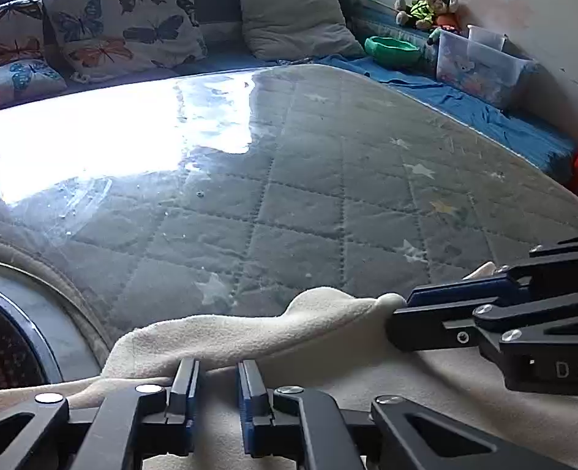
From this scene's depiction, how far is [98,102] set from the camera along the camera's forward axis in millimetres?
414

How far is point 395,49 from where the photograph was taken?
196.3cm

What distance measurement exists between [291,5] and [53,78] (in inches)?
46.93

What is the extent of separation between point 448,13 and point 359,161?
6.755 feet

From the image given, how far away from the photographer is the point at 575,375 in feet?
0.388

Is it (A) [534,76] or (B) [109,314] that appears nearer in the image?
(B) [109,314]

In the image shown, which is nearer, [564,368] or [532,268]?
[564,368]

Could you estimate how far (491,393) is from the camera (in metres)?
0.177

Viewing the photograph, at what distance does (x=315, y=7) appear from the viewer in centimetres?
205.1

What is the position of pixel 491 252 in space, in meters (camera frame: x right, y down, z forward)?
(0.146, 0.010, 0.301)

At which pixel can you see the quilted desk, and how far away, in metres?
[277,209], 0.298 metres

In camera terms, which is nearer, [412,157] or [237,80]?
[412,157]

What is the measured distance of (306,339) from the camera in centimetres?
17.8

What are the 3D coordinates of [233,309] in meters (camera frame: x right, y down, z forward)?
(-0.026, 0.036, 0.217)

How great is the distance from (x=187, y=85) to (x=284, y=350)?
0.394 metres

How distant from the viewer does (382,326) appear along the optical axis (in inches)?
7.63

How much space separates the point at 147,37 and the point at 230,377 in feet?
5.704

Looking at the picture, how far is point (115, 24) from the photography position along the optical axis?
59.40 inches
